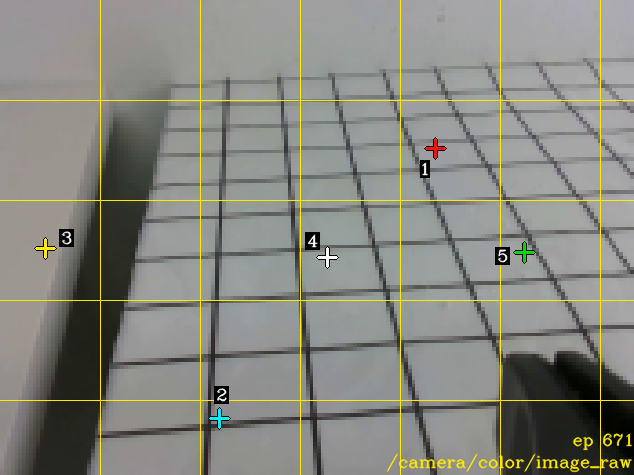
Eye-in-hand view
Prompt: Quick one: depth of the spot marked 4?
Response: About 37.7 cm from the camera.

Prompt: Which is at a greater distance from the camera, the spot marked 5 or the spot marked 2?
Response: My answer is the spot marked 5.

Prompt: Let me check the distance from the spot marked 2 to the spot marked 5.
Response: Looks like 21.5 cm.

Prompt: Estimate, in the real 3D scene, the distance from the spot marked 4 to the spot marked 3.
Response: They're about 18.5 cm apart.

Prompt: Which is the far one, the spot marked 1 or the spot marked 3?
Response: The spot marked 1 sits farther back.

